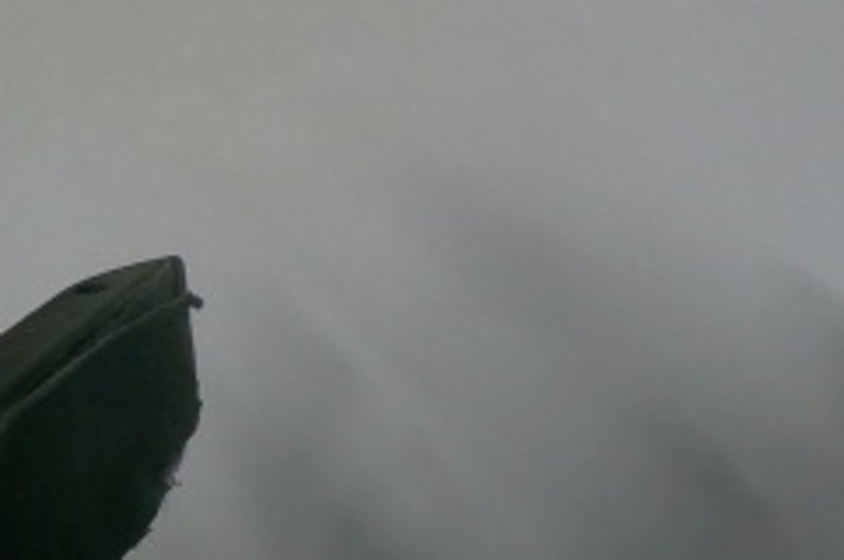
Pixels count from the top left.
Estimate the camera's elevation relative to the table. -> 4.9 inches
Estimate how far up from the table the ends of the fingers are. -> 1.0 inches
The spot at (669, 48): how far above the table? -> 0.0 inches
